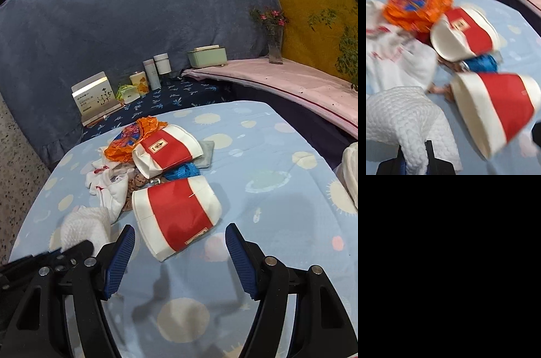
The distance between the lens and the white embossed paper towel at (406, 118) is 10 centimeters.
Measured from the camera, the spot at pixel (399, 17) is 21 centimeters away.
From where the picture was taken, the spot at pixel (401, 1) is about 24 centimeters away.
